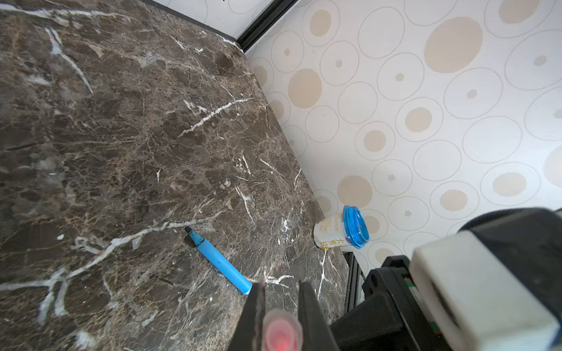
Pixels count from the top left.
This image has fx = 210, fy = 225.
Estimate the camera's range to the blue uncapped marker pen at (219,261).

~0.260 metres

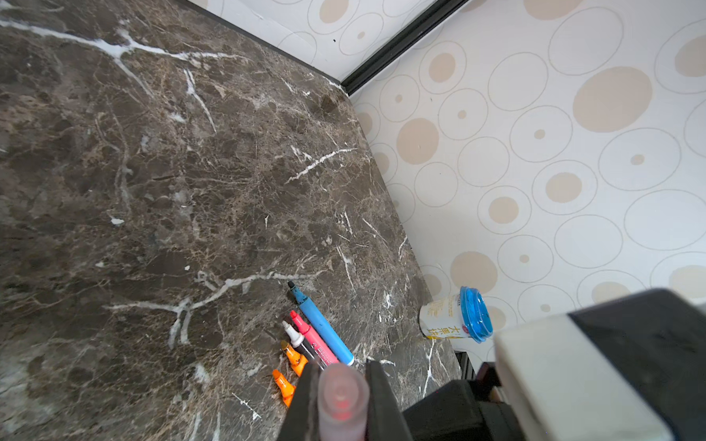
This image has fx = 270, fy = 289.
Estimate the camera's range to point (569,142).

~0.549 metres

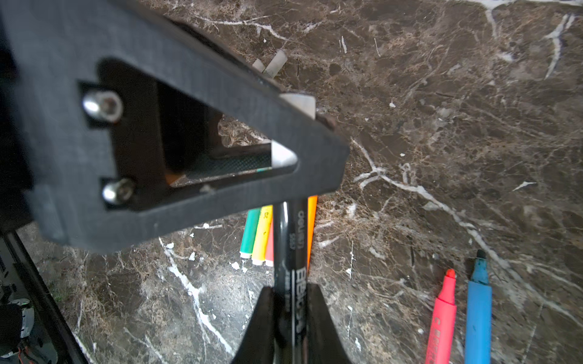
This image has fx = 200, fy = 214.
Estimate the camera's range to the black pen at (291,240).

~0.075 metres

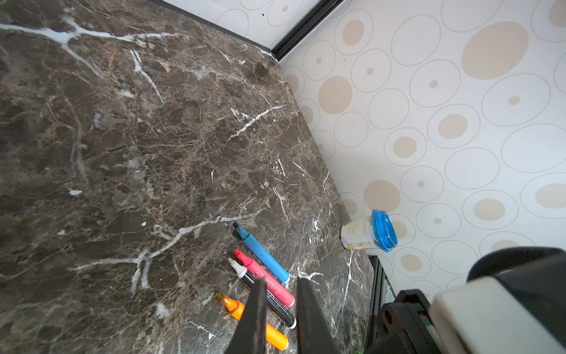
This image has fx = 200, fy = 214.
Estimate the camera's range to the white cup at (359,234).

~0.479 metres

